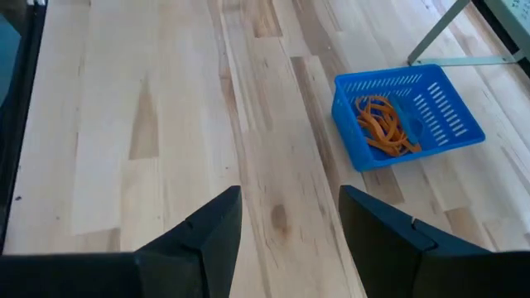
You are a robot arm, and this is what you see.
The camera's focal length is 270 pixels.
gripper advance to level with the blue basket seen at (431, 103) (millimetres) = 255
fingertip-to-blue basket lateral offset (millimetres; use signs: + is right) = +203
